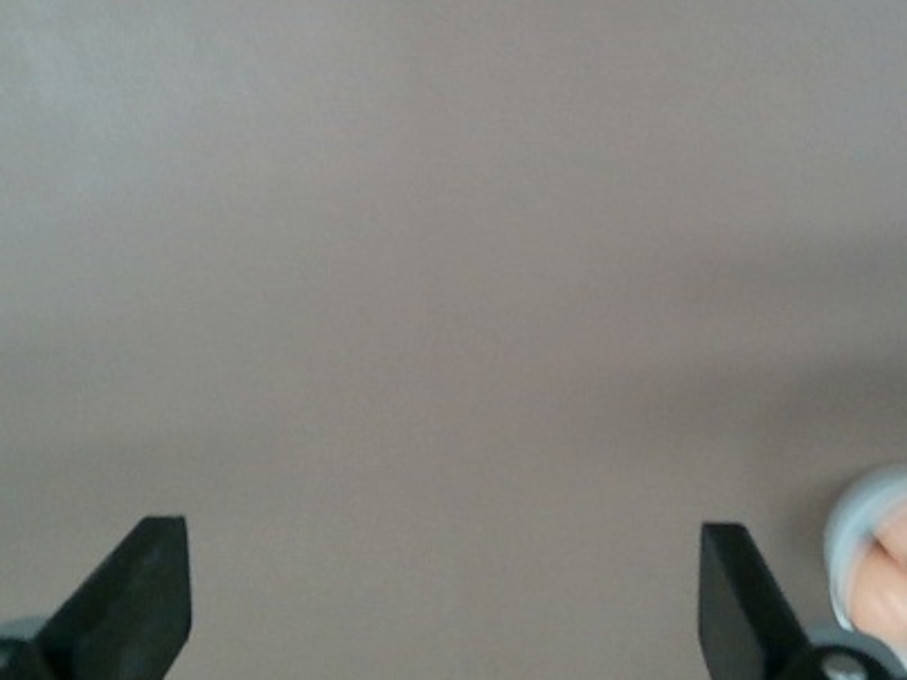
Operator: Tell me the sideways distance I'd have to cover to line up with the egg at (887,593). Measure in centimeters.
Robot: About 21.6 centimeters right.
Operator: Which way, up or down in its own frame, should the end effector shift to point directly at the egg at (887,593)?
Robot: Move the gripper down.
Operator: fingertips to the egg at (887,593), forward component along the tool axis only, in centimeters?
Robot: Looks like 27.9 centimeters.
